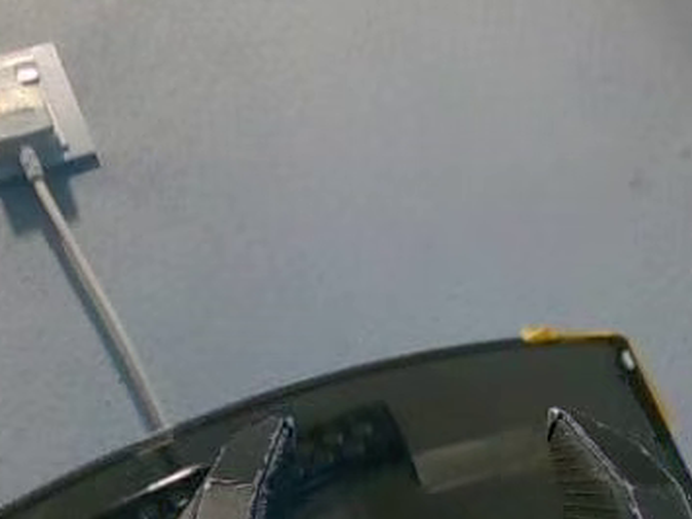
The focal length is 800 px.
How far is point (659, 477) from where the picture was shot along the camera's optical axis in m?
0.09

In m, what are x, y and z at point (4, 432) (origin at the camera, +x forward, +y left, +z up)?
(0.513, 0.230, -0.115)

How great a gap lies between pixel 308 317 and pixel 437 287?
0.11 meters

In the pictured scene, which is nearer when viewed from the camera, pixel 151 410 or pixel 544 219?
pixel 151 410

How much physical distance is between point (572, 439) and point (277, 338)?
0.49 meters

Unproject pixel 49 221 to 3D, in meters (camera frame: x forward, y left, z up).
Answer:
(0.573, 0.217, 0.028)

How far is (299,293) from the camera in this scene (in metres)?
0.60

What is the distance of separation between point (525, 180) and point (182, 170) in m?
0.30

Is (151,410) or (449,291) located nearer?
(151,410)

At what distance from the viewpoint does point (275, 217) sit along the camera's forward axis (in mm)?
623

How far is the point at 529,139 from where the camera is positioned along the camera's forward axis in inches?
28.49

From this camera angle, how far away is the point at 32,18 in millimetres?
634

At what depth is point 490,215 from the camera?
0.68 m

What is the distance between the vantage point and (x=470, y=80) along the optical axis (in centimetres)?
72.8

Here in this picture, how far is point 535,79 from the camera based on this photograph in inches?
29.54

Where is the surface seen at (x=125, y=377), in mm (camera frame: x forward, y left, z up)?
(544, 155, -82)

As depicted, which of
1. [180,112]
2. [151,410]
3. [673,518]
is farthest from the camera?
[180,112]

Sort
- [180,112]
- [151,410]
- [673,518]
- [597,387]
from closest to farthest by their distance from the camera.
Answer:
[673,518], [597,387], [151,410], [180,112]

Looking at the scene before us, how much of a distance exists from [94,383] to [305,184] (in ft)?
0.75

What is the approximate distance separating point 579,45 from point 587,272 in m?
0.23

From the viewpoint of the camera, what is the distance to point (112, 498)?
341 millimetres

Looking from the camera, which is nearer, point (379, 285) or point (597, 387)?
point (597, 387)

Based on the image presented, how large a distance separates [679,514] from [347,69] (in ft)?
2.11
